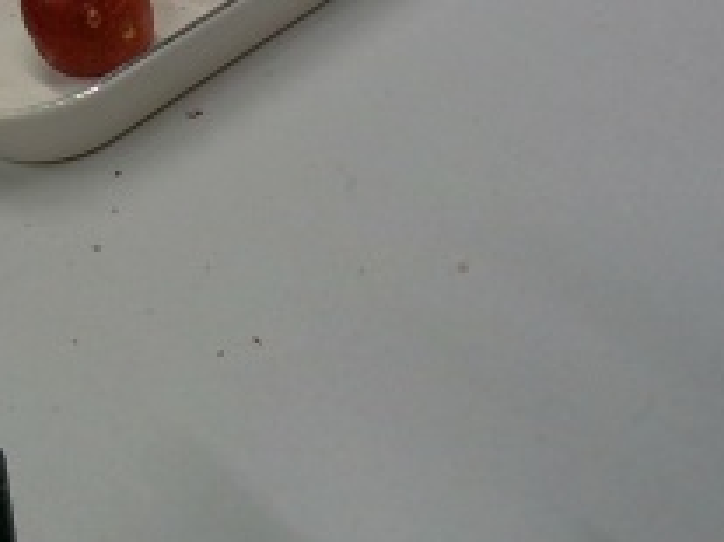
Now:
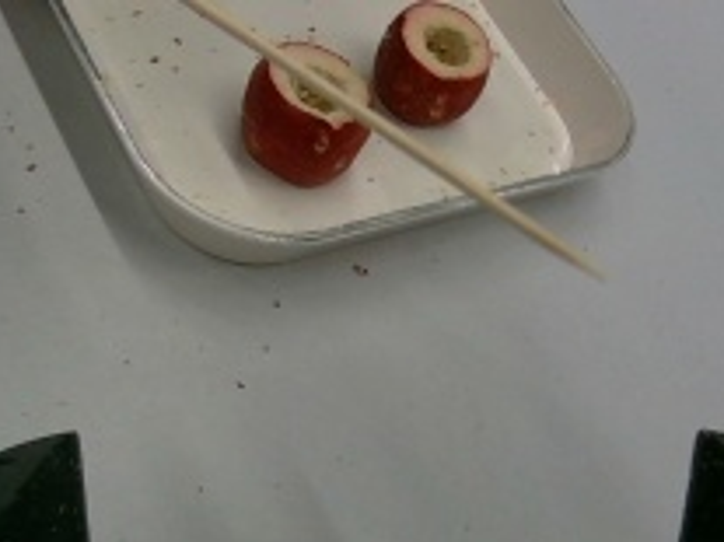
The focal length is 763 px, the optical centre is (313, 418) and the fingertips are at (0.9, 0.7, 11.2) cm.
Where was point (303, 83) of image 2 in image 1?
out of view
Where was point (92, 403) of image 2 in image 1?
out of view
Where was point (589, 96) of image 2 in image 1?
out of view
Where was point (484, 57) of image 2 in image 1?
out of view
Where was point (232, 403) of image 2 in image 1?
[93, 265]
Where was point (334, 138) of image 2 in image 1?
[101, 7]
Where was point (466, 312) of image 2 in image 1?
[313, 102]
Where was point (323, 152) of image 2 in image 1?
[100, 25]
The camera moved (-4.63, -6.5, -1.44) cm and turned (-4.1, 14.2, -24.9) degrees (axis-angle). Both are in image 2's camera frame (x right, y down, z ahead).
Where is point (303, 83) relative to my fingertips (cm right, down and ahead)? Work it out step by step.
In image 1: out of view, so can't triangulate
Depth: about 17.1 cm
Right of the camera = (x - centre x) * depth / focal length = (303 - 313) * 17.1 / 763 = -0.2 cm
Down from the camera = (y - centre y) * depth / focal length = (83 - 418) * 17.1 / 763 = -7.5 cm
From the fingertips = (right, down, depth) - fingertips = (-0.2, -7.5, 17.1) - (0.9, 0.7, 11.2) = (-1.1, -8.2, 5.9) cm
Would the fingertips close on that exact spot? no
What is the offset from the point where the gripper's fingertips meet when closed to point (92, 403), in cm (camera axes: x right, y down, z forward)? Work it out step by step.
In image 1: out of view, so can't triangulate
Depth: about 14.8 cm
Right of the camera = (x - centre x) * depth / focal length = (92 - 313) * 14.8 / 763 = -4.3 cm
Down from the camera = (y - centre y) * depth / focal length = (403 - 418) * 14.8 / 763 = -0.3 cm
From the fingertips = (right, down, depth) - fingertips = (-4.3, -0.3, 14.8) - (0.9, 0.7, 11.2) = (-5.2, -1.0, 3.6) cm
Would the fingertips close on that exact spot? no
